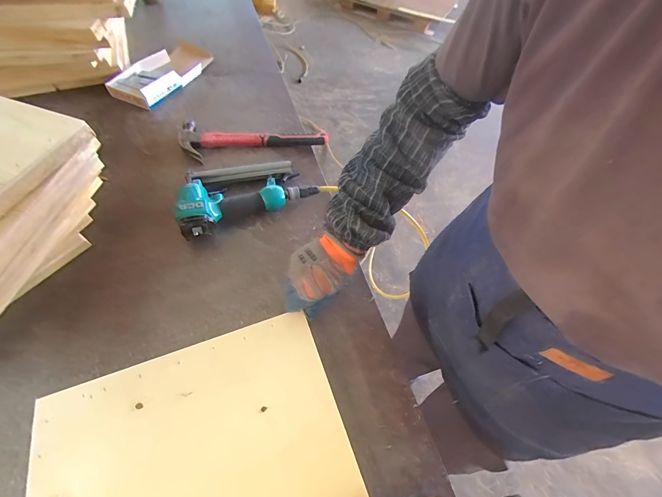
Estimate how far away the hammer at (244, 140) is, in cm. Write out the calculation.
Edges: (178, 132), (328, 143)
True size across the line of sight ≈ 34.8 cm
Apparent size = sqrt((328 - 178)^2 + (143 - 132)^2) = 150 px
Focal length ≈ 310 px
Distance = focal length * true size / apparent size = 310 * 34.8 / 150 = 71.9 cm
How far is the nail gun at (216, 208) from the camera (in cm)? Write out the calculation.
Edges: (182, 235), (317, 186)
True size across the line of sight ≈ 28.1 cm
Apparent size = sqrt((317 - 182)^2 + (235 - 186)^2) = 144 px
Distance = focal length * true size / apparent size = 310 * 28.1 / 144 = 60.5 cm
